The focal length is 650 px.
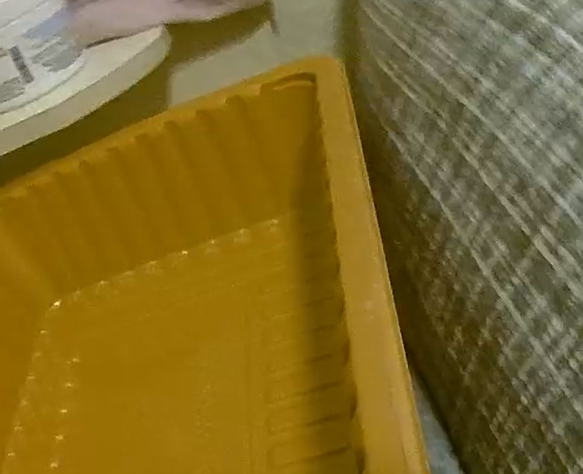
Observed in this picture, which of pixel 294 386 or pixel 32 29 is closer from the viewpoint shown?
pixel 294 386

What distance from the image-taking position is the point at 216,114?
0.278 m

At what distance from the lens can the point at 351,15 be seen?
415 mm

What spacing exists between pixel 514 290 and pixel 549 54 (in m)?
0.065

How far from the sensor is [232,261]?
28.3cm

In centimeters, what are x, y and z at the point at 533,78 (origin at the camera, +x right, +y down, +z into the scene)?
(6.3, -4.4, 16.6)

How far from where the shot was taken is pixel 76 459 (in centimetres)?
22.7

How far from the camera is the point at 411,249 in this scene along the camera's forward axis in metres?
0.218

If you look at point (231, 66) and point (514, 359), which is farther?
point (231, 66)

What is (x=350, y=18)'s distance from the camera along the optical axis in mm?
417

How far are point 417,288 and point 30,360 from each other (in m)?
0.174

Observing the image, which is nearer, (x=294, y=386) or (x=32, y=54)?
(x=294, y=386)

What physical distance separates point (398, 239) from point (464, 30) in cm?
7.7

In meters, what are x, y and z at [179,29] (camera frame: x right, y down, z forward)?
(-0.067, -0.122, 0.371)

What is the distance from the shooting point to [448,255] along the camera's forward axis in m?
0.195

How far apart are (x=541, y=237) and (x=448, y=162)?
0.047 m

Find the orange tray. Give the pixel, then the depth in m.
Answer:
(163,353), 0.253 m

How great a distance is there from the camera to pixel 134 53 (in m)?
0.317
